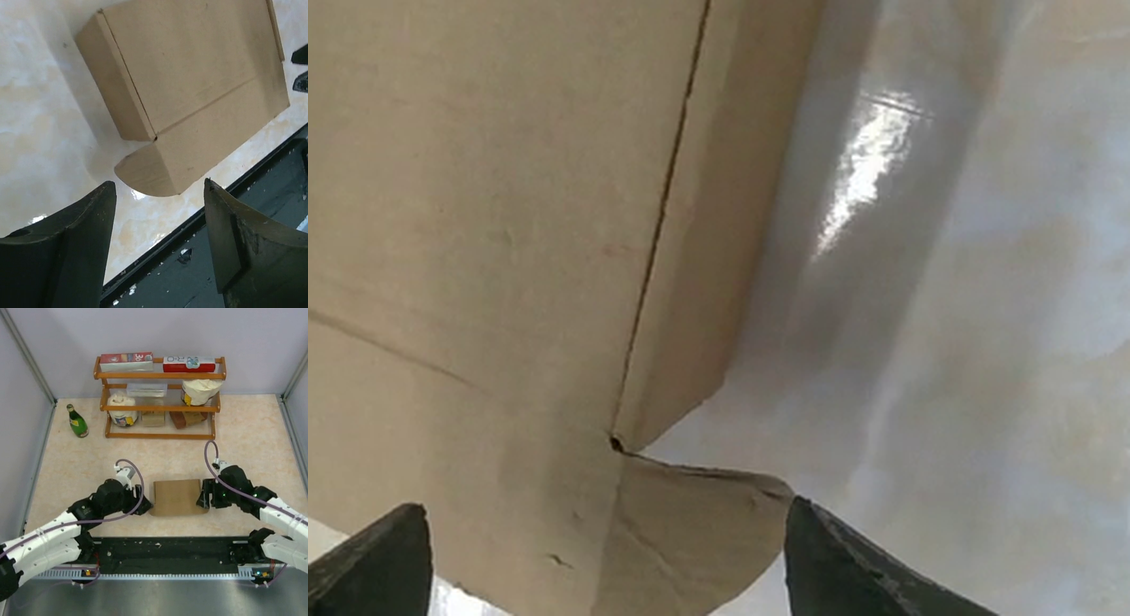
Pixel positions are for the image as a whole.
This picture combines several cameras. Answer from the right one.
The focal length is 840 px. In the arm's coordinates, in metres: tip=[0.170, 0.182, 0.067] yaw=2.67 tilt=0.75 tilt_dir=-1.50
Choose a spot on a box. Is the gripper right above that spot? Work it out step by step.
Box: at (378, 166)
Spot straight below the gripper: (626, 506)
Error right in the image ≈ -0.051 m
Error up in the image ≈ 0.061 m
Image right, in the arm's axes = (cos(yaw), sin(yaw)) = (cos(2.67), sin(2.67)) = (-0.891, 0.454)
Image up, in the arm's axes = (-sin(yaw), cos(yaw)) = (-0.454, -0.891)
Move = error right × image right + error up × image up = -0.051 × (-0.891, 0.454) + 0.061 × (-0.454, -0.891) = (0.018, -0.078) m
Target = tip + move = (0.170, 0.182) + (0.018, -0.078) = (0.188, 0.104) m
Distance to move = √(0.018² + (-0.078)²) = 0.080 m
Lined up (within 0.02 m)? 0.080 ≥ 0.02, so no
